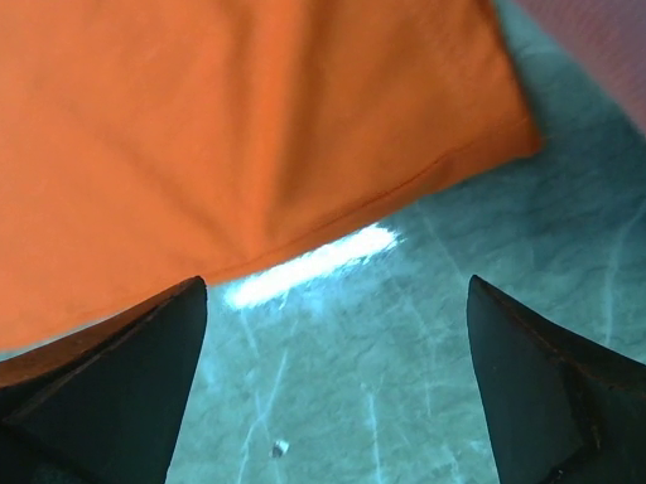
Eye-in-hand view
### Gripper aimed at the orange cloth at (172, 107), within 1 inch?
no

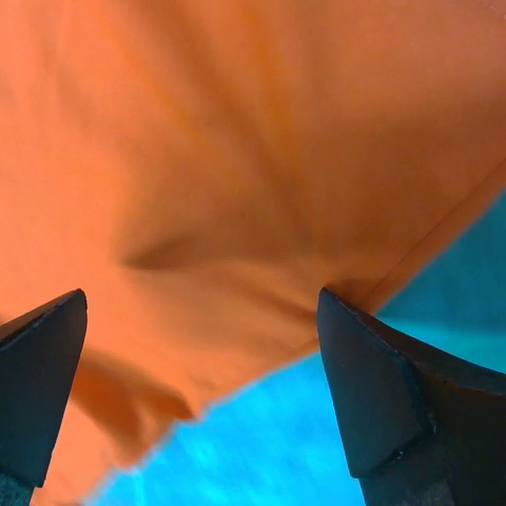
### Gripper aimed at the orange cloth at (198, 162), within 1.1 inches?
no

